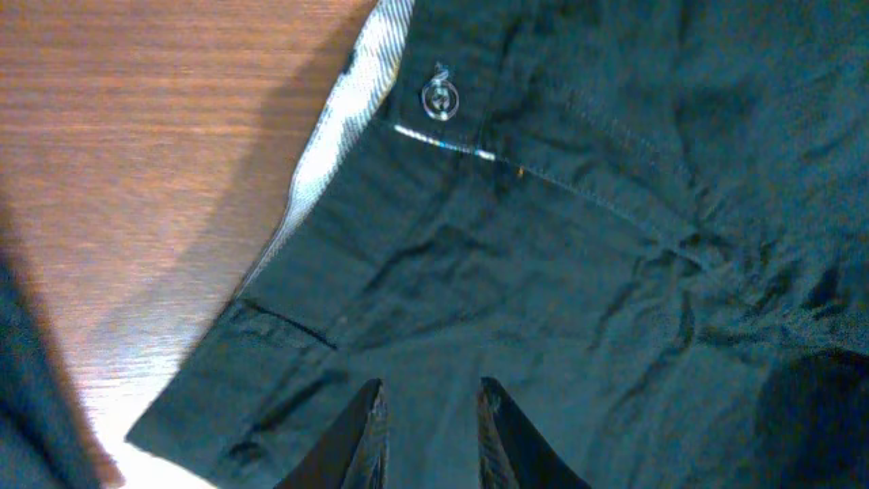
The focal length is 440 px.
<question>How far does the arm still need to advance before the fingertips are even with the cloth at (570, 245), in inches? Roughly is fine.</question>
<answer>5 in</answer>
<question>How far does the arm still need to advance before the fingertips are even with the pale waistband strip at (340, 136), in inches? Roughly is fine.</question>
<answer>4 in</answer>
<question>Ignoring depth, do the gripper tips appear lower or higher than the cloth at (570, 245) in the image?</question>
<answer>Lower</answer>
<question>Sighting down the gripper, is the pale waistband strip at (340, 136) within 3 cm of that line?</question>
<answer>No</answer>
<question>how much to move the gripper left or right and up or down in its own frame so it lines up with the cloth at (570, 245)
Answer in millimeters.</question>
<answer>Right: 66 mm; down: 22 mm</answer>
